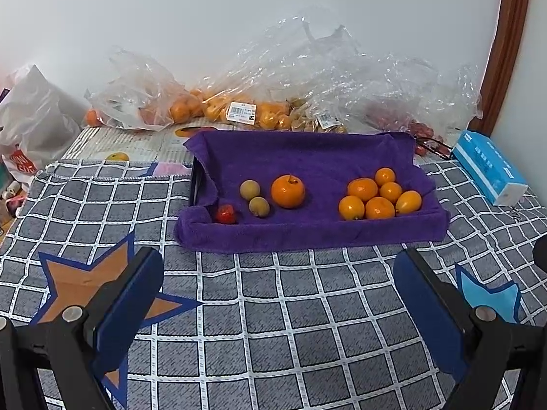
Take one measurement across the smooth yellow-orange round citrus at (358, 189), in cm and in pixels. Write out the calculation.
Actual size ≈ 4.3 cm
Opposite edges: (347, 189), (378, 189)
Size in the image = 378 − 347 = 31 px
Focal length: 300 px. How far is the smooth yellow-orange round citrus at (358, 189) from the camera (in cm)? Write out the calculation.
Depth = focal length × actual size / size in the image = 300 × 4.3 / 31 = 41.6 cm
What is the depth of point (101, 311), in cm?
6.5
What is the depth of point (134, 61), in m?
0.397
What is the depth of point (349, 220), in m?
0.334
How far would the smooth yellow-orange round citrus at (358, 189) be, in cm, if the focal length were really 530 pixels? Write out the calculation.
Depth = focal length × actual size / size in the image = 530 × 4.3 / 31 = 73.5 cm
